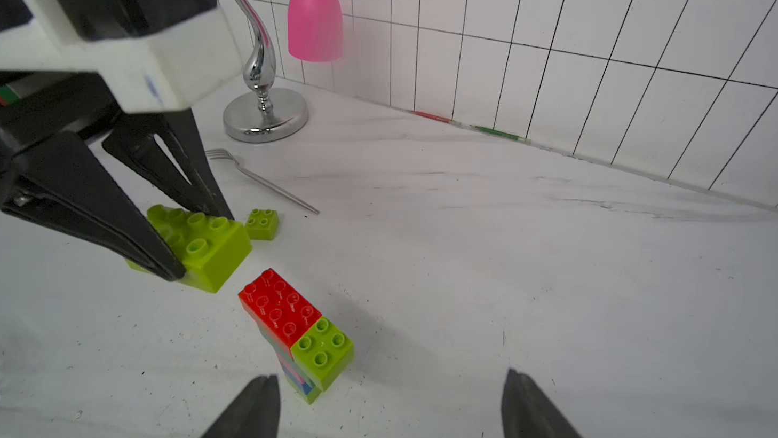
- fingertip-to-square lime-green brick seen at (323, 350) distance: 16.8 cm
- the lime brick seen at (262, 221) lateral offset from jaws: left by 15.8 cm
- tool tip to the lime brick seen at (262, 221) along axis: 31.1 cm
